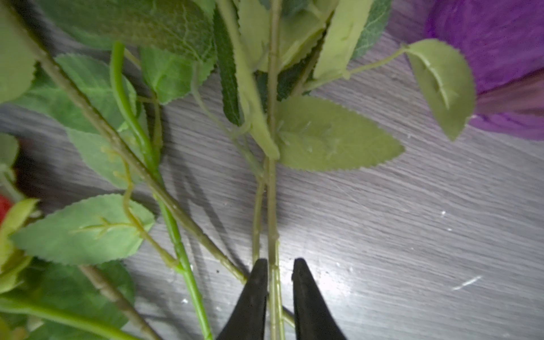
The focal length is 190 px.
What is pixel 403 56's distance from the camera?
10.6cm

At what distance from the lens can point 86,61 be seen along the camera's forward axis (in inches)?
3.35

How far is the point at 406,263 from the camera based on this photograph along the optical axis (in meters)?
0.126

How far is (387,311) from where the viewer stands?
13.0 centimetres

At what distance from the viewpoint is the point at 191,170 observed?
0.103 metres

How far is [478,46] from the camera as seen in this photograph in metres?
0.084

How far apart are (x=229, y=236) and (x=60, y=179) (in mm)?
90

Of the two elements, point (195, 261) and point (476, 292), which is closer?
point (195, 261)

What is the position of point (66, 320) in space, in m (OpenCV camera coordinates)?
(-0.096, 0.067, 0.086)

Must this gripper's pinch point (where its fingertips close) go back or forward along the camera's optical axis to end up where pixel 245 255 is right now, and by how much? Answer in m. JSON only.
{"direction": "forward", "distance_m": 0.018}

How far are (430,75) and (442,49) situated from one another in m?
0.012

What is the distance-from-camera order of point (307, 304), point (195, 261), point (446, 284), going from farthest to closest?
point (446, 284) → point (195, 261) → point (307, 304)

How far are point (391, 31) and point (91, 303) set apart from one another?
0.203 meters

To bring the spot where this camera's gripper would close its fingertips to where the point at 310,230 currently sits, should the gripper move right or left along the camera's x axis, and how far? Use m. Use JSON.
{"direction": "right", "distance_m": 0.020}

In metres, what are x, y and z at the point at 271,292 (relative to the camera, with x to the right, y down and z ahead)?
(-0.003, 0.066, 0.104)

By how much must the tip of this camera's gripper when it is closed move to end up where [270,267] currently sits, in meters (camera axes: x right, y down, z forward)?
(-0.004, 0.001, 0.006)

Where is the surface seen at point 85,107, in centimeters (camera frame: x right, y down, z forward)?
(-7.7, -2.1, 7.6)

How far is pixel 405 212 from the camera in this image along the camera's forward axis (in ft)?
0.394

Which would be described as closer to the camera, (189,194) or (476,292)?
(189,194)

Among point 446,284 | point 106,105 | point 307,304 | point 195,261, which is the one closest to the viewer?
point 307,304

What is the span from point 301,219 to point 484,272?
5.47 inches

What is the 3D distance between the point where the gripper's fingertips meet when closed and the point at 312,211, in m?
0.037

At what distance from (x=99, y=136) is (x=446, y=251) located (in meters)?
0.215

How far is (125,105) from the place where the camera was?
7.9 centimetres

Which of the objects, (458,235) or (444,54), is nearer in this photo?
(444,54)

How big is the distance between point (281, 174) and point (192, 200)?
0.051 metres

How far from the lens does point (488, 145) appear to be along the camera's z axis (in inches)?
4.71
